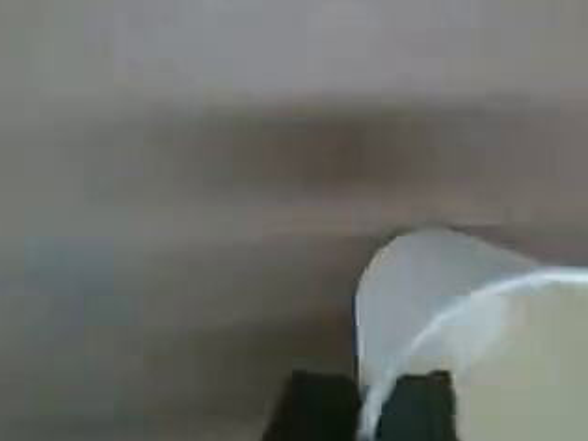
### Distance of the spot at (404, 140) from the lens?
Options: 46.1cm | 23.6cm
23.6cm

### At what distance from the camera does the spot at (19, 159) appear?
Options: 24.2cm | 84.2cm | 45.1cm | 157.1cm
24.2cm

### What's the depth to the spot at (583, 209)?
Options: 23.8cm | 50.2cm
23.8cm

### What's the depth of the spot at (71, 177) in this frame?
Options: 15.5cm | 24.2cm
24.2cm

### For this image, determine the depth of the spot at (58, 53).
Options: 23.5cm | 14.3cm
23.5cm

